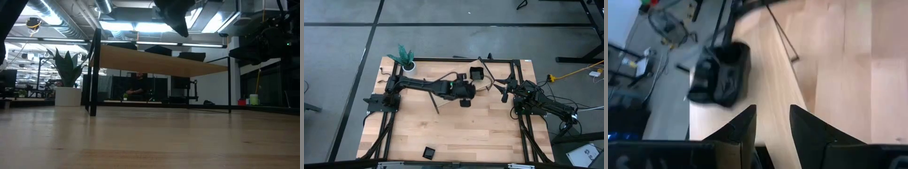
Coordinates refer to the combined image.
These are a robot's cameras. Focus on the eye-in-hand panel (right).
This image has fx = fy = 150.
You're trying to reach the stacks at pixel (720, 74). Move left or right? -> Aligning the TCP with the stacks at pixel (720, 74) requires a shift to the left.
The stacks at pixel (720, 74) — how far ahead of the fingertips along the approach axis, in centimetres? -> The axial distance from the jaws to the stacks at pixel (720, 74) is 11.0cm.
